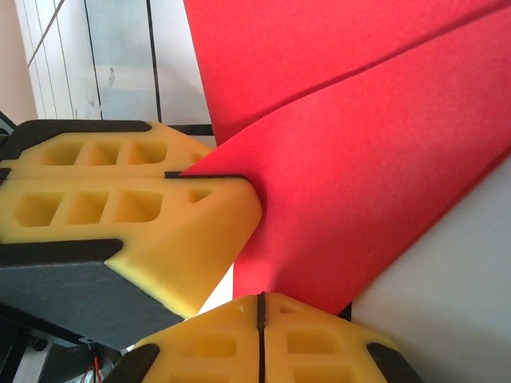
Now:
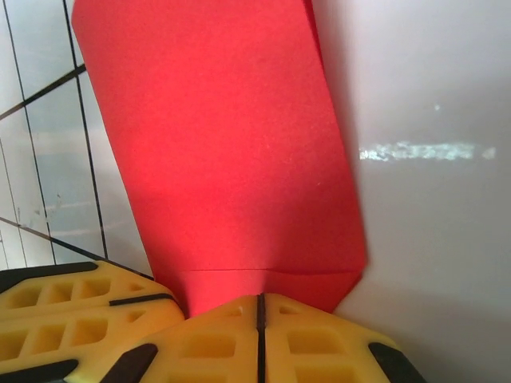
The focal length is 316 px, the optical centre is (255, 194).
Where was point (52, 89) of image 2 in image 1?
out of view
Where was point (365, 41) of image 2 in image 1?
out of view
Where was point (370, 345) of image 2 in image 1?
on the gripper
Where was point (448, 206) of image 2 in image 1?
out of view
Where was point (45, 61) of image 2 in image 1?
out of view
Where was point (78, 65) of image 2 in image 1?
out of view
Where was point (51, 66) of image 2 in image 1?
out of view
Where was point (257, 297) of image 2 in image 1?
on the gripper
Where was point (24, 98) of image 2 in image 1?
out of view
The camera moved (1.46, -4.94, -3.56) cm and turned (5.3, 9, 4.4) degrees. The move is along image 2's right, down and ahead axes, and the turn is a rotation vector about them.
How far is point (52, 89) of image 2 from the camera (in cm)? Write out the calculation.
Same point in image 1: out of view, so can't triangulate
Estimated depth ≈ 18.3 cm
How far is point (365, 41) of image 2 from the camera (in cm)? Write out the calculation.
Same point in image 1: out of view, so can't triangulate
Estimated depth ≈ 6.4 cm
